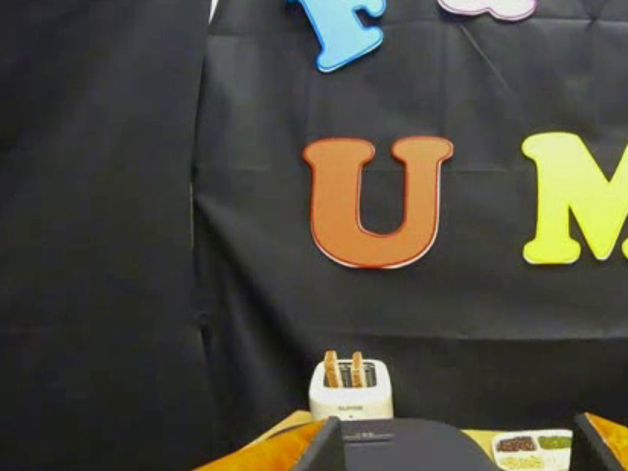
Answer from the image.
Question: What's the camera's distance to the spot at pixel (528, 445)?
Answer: 67.4 cm

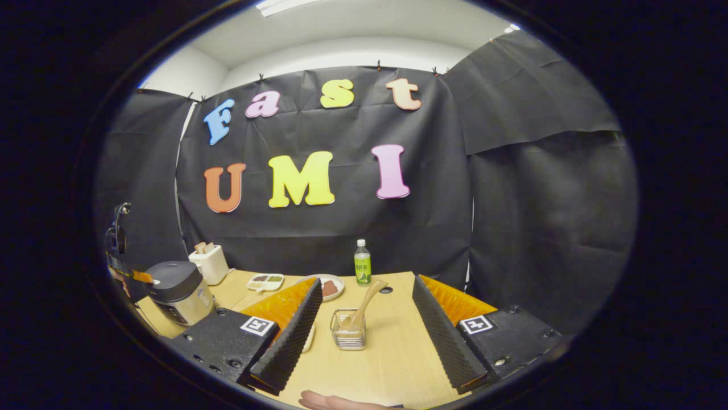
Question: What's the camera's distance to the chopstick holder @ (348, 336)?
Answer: 29.3 cm

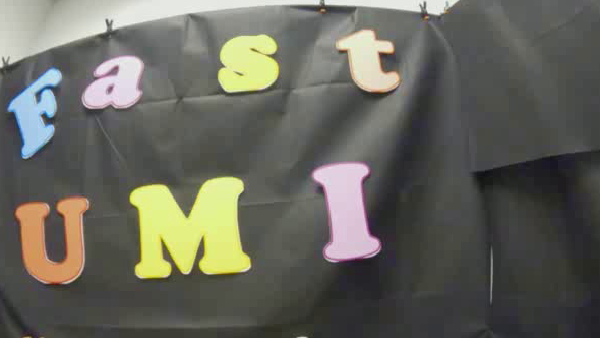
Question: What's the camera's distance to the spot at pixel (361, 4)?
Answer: 110.8 cm

